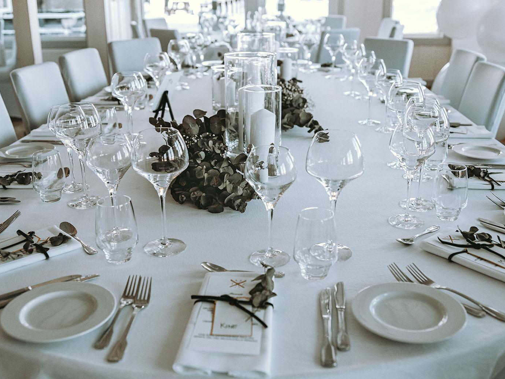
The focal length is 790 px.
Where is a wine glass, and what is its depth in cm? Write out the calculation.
Pixel: (335, 166)
Endpoints: (332, 129), (342, 259)
Size in the image = sqrt((342 - 332)^2 + (259 - 129)^2) = 130 px
Real size: about 21.9 cm
Depth = focal length * real size / size in the image = 790 * 21.9 / 130 = 133.1 cm
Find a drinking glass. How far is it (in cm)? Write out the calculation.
Pixel: (161, 172)
Endpoints: (158, 127), (165, 256)
Size in the image = sqrt((165 - 158)^2 + (256 - 127)^2) = 129 px
Real size: about 22.0 cm
Depth = focal length * real size / size in the image = 790 * 22.0 / 129 = 134.7 cm
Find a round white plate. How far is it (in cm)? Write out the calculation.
Pixel: (58, 312)
Endpoints: (1, 322), (115, 299)
Size in the image = sqrt((115 - 1)^2 + (322 - 299)^2) = 116 px
Real size: about 16.9 cm
Depth = focal length * real size / size in the image = 790 * 16.9 / 116 = 115.1 cm
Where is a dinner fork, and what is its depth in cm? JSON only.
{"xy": [434, 285], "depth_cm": 122.3}
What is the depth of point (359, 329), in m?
1.114
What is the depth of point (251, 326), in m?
1.102
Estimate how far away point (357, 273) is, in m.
1.265
